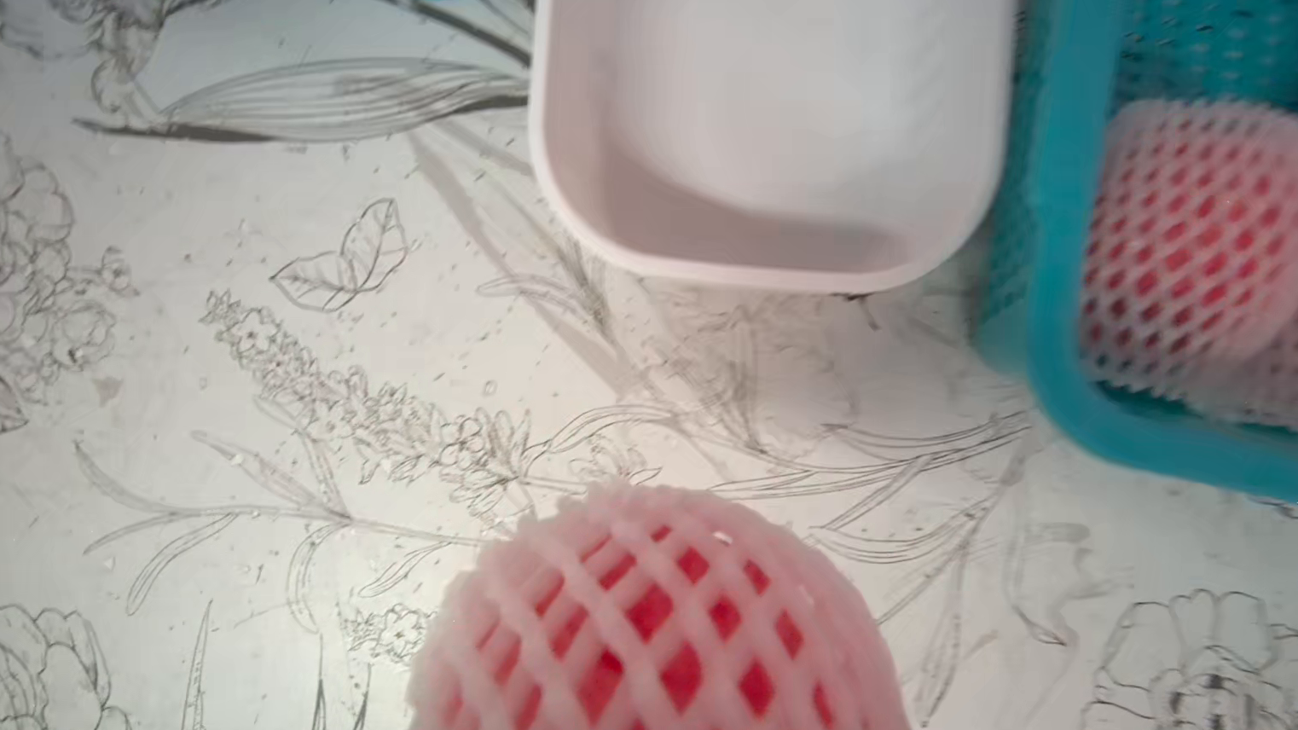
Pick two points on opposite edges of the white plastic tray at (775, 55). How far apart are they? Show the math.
Physical size: about 16.2 cm
Edge pixels: (532, 100), (1007, 100)
Size in pixels = 1007 - 532 = 475 px
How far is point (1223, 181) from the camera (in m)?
0.18
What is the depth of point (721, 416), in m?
0.26
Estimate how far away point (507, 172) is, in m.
0.27
